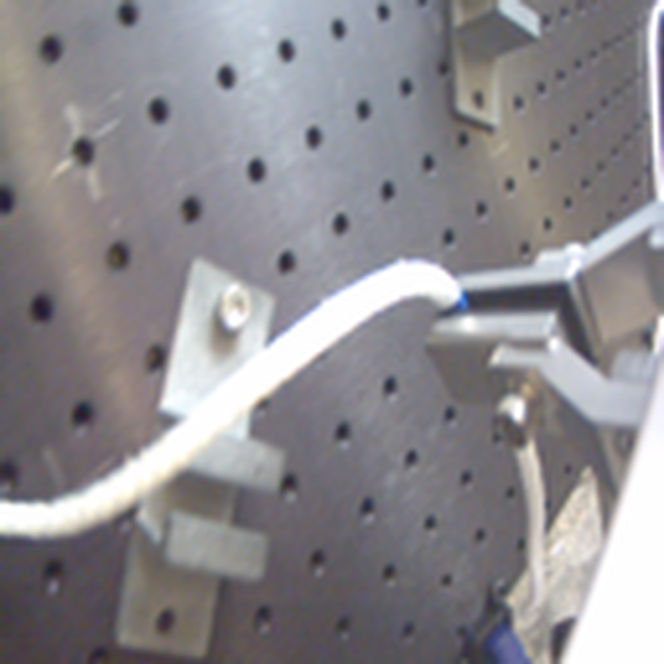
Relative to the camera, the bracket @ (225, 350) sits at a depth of 15.9 centimeters.
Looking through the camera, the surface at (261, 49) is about 16.9 centimeters away.
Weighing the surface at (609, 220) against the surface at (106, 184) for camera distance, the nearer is the surface at (106, 184).
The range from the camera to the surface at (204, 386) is 15.6 centimeters.
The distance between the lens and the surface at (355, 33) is 19.2 centimeters.
